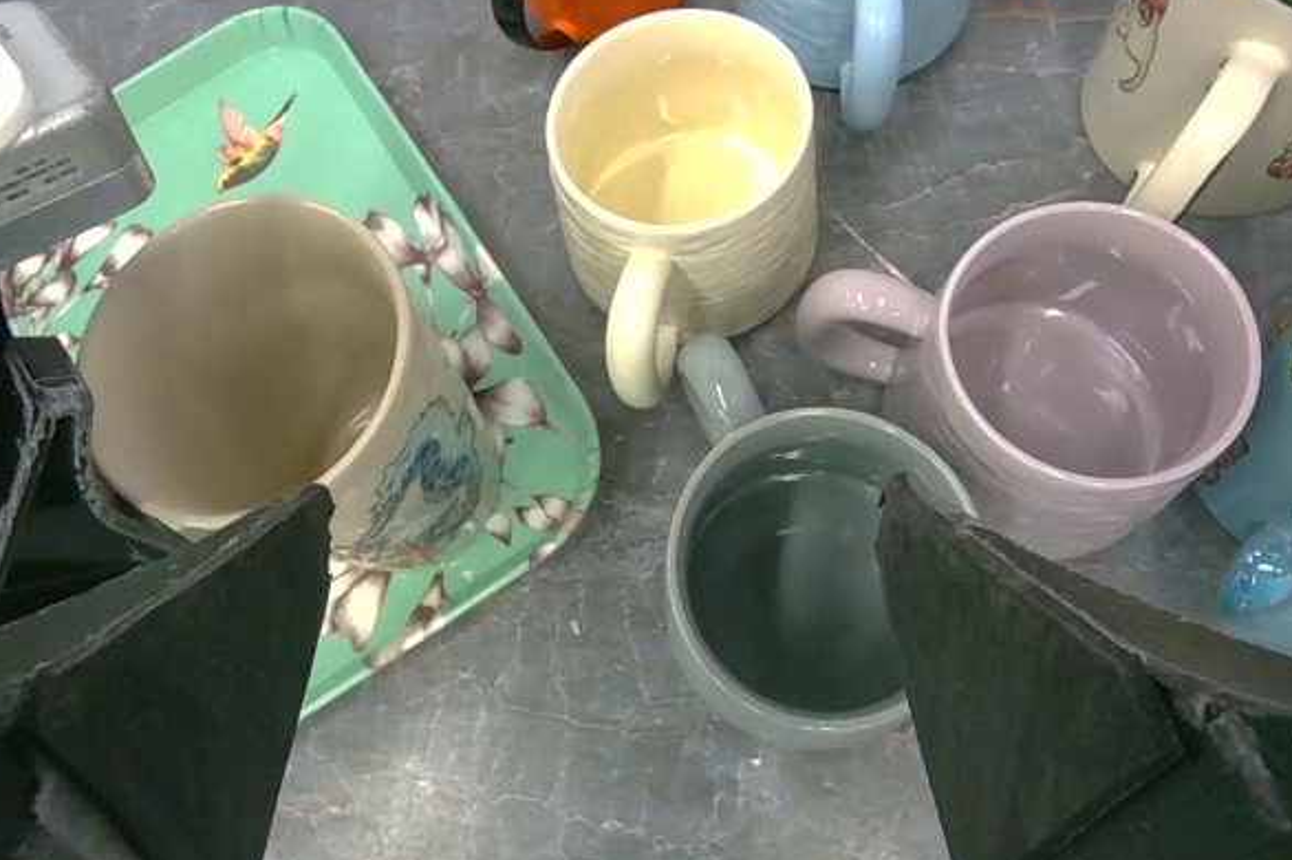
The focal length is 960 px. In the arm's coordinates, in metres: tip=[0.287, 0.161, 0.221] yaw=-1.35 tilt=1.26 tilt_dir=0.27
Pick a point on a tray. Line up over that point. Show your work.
Tray: pixel (256, 109)
Going straight down, the gripper lands at: (673, 618)
Error right in the image ≈ -0.200 m
Error up in the image ≈ 0.251 m
Image right, in the arm's axes = (cos(yaw), sin(yaw)) = (cos(-1.35), sin(-1.35)) = (0.219, -0.976)
Image up, in the arm's axes = (-sin(yaw), cos(yaw)) = (0.976, 0.219)
Move = error right · image right + error up · image up = -0.200 · (0.219, -0.976) + 0.251 · (0.976, 0.219) = (0.201, 0.250) m
Goal = tip + move = (0.287, 0.161) + (0.201, 0.250) = (0.488, 0.411) m
Distance to move = √(0.201² + 0.250²) = 0.321 m
Lined up before the move (within 0.02 m)? 0.321 ≥ 0.02, so no
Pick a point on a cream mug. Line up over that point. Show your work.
Cream mug: pixel (677, 113)
Going straight down, the gripper lands at: (673, 618)
Error right in the image ≈ 0.002 m
Error up in the image ≈ 0.200 m
Image right, in the arm's axes = (cos(yaw), sin(yaw)) = (cos(-1.35), sin(-1.35)) = (0.219, -0.976)
Image up, in the arm's axes = (-sin(yaw), cos(yaw)) = (0.976, 0.219)
Move = error right · image right + error up · image up = 0.002 · (0.219, -0.976) + 0.200 · (0.976, 0.219) = (0.196, 0.042) m
Goal = tip + move = (0.287, 0.161) + (0.196, 0.042) = (0.483, 0.203) m
Distance to move = √(0.196² + 0.042²) = 0.200 m
Lined up before the move (within 0.02 m)? 0.200 ≥ 0.02, so no
